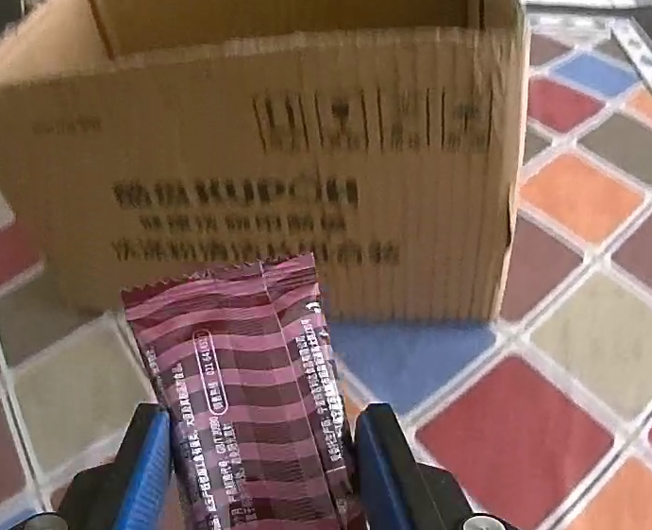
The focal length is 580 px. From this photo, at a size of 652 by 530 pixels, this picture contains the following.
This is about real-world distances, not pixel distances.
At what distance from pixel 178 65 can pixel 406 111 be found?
3.08 inches

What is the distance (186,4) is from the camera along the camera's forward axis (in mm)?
310

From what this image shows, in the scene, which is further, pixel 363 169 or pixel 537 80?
pixel 537 80

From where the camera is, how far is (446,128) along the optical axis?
192 millimetres

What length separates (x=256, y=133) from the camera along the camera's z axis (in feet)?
0.669

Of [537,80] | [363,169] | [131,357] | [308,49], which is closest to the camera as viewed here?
[308,49]

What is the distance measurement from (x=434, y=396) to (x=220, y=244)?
11.6cm

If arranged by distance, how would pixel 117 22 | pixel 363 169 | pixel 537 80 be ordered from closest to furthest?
pixel 363 169, pixel 117 22, pixel 537 80

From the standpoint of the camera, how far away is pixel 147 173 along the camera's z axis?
22.4 centimetres

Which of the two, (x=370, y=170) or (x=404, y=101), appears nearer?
(x=404, y=101)

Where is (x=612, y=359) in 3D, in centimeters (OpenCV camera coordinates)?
(13.7, 4.4, 25.1)

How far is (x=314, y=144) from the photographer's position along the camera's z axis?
20.4 cm

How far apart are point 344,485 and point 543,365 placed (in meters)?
0.174

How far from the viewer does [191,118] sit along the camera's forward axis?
0.661 ft

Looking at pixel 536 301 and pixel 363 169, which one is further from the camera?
pixel 536 301

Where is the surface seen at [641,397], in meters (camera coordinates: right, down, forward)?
(0.146, 0.060, 0.235)

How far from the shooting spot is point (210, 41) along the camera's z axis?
0.327 metres

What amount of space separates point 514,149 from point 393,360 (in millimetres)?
116

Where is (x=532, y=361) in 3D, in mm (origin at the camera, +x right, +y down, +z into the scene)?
(97, 44, 258)

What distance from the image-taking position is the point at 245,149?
0.690 ft

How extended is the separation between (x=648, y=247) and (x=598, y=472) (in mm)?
144

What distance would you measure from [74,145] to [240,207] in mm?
73

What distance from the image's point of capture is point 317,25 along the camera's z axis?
1.031 ft
